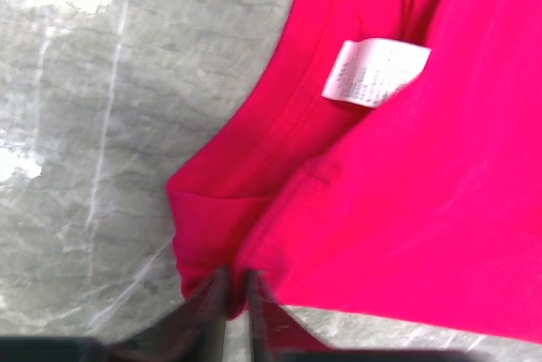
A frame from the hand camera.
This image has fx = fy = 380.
the red fabric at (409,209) distance to camera	21.5cm
sideways alignment to the small white tag	right by 5.5cm
the red fabric L/R of the gripper	right
